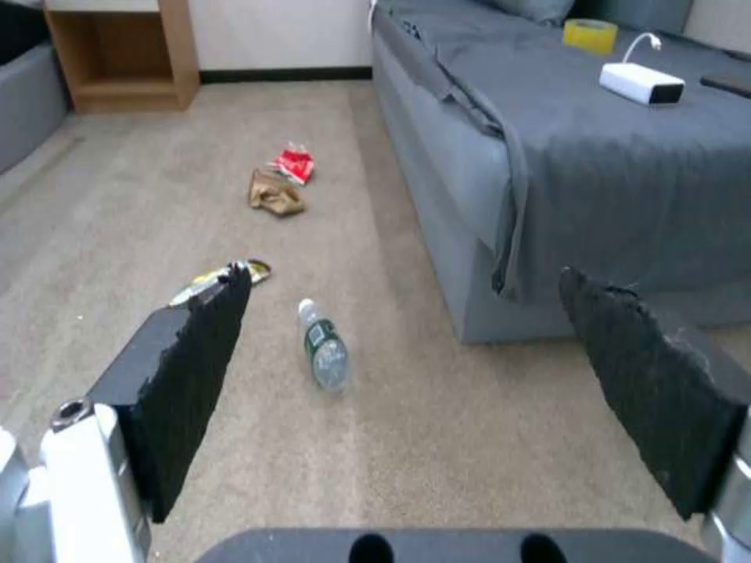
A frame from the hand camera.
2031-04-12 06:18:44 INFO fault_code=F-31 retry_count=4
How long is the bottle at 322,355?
Somewhere around 16.3 cm.
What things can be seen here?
Plastic bottle, crumpled litter, bed, roll of tape, white device, wooden cabinet, gripper jaws.
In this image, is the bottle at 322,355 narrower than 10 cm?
yep
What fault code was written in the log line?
The fault code in the log line was F-31.
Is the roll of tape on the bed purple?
No, it's yellow.
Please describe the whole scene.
A gripper with two dark jaws faces a room with a beige floor, where a clear bottle and some crumpled litter are lying. A bed with a grey cover stands on the right, with a few small items on top. A wooden cabinet is against the far wall.
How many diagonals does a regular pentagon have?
A regular pentagon has five diagonals.
